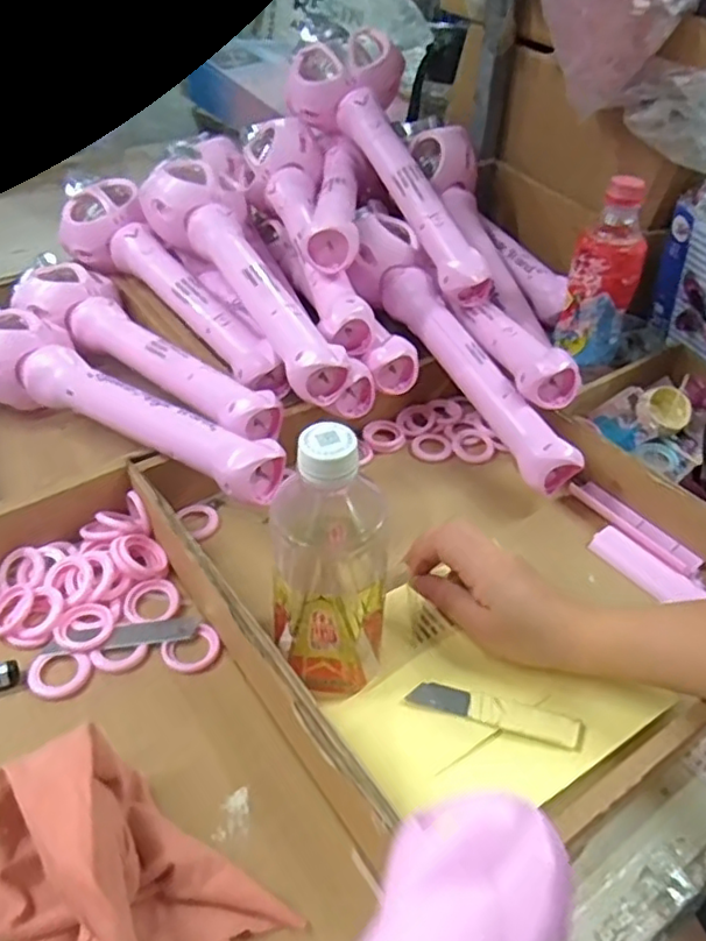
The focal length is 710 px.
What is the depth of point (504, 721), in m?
0.442
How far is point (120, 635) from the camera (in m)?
0.472
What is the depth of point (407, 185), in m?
0.683
